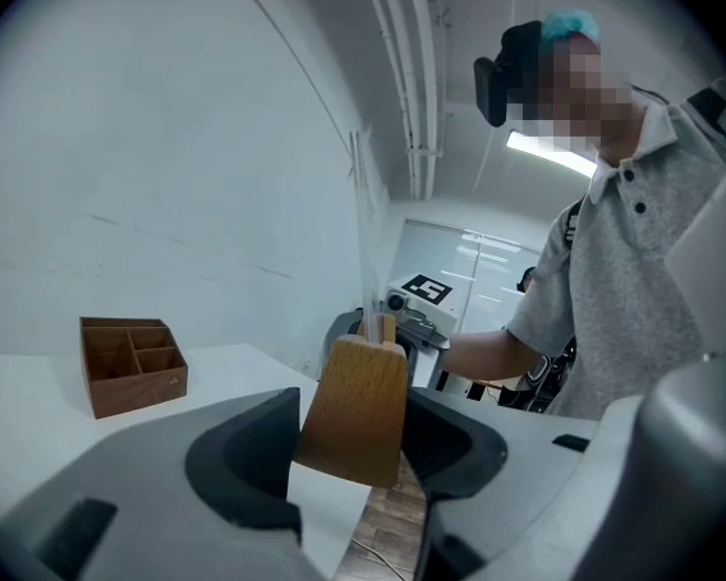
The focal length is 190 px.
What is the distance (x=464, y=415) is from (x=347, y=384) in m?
0.052

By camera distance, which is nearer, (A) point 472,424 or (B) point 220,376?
(A) point 472,424

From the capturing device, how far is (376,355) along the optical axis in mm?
71

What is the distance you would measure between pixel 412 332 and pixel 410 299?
3.7 cm

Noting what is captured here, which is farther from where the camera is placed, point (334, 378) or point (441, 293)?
point (441, 293)

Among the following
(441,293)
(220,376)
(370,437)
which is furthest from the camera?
(220,376)

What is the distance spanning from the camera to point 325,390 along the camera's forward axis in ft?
0.214

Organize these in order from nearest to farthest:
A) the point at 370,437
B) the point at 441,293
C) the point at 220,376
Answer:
the point at 370,437 < the point at 441,293 < the point at 220,376

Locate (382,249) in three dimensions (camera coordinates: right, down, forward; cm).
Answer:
(25.6, -52.4, 244.2)

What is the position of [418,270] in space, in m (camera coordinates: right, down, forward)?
(0.695, -0.256, 2.373)

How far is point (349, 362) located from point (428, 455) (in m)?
0.061

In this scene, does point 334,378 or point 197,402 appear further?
point 197,402

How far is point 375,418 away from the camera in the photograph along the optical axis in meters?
0.061

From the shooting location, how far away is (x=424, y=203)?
2344mm

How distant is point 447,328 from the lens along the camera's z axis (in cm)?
19.1

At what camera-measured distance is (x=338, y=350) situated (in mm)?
70

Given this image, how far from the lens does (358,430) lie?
59 mm

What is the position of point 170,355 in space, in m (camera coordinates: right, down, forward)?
(-0.369, 0.126, 0.259)

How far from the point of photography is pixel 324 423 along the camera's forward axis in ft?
0.202

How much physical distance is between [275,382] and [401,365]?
0.524 m

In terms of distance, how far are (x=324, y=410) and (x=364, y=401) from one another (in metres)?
0.016

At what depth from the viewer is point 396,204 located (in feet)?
7.944

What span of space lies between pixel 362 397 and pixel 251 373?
0.535m
